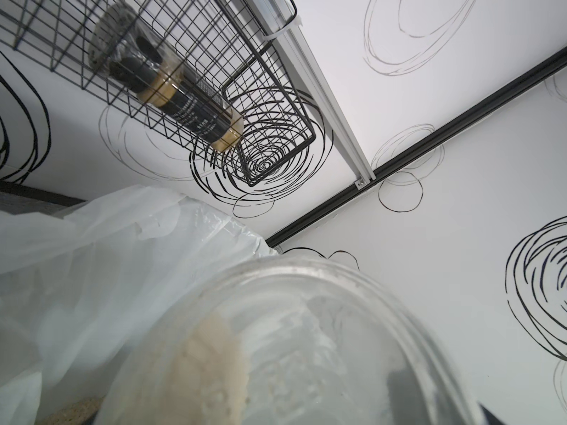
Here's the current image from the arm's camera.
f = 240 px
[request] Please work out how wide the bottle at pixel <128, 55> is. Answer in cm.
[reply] Approximately 3.8 centimeters
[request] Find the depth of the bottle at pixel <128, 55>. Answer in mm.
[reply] Approximately 137 millimeters
